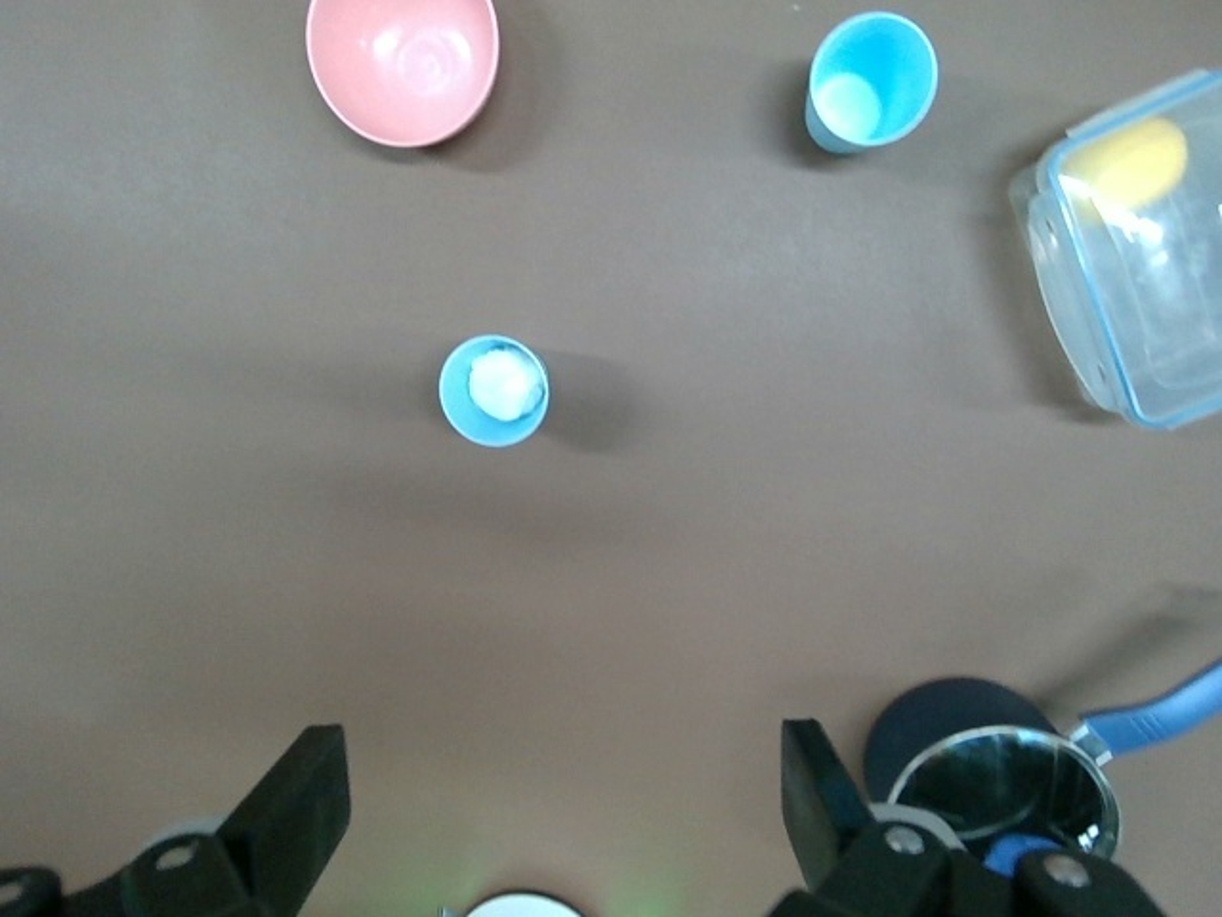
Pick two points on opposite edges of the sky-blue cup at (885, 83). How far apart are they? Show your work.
True size ≈ 8.6 cm
Opposite edges: (808, 83), (938, 83)
Size in the image = 938 - 808 = 130 px
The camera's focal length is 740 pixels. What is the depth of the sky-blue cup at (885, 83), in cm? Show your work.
Depth = focal length · true size / size in the image = 740 · 8.6 / 130 = 49.0 cm
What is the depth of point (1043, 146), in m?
0.521
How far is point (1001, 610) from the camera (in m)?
0.595
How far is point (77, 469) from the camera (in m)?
0.637
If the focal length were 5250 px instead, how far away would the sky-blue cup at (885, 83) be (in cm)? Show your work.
Depth = focal length · true size / size in the image = 5250 · 8.6 / 130 = 347.3 cm
